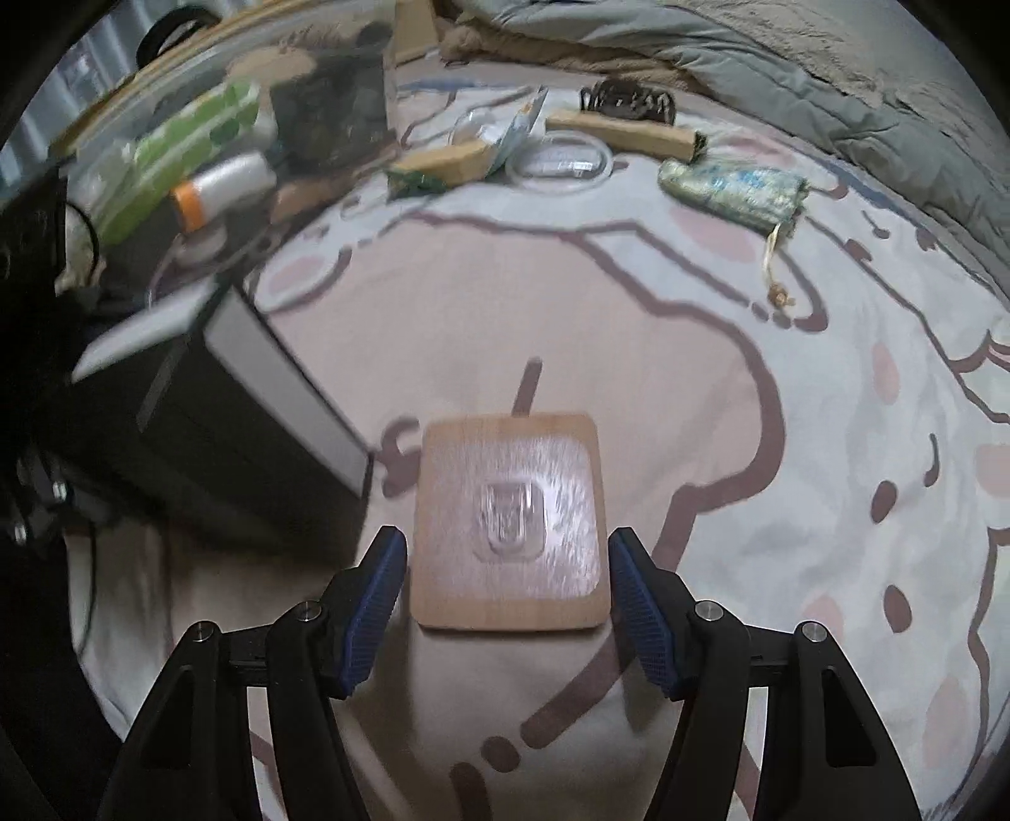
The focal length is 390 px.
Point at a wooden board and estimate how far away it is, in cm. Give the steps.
Pixel: (510, 528)
Edges: (415, 522), (605, 522)
Size in the image = 605 - 415 = 190 px
Real size ≈ 5.9 cm
Depth = focal length * real size / size in the image = 390 * 5.9 / 190 = 12.1 cm
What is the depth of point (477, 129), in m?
0.253
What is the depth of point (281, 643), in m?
0.062
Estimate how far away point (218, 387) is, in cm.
7.3
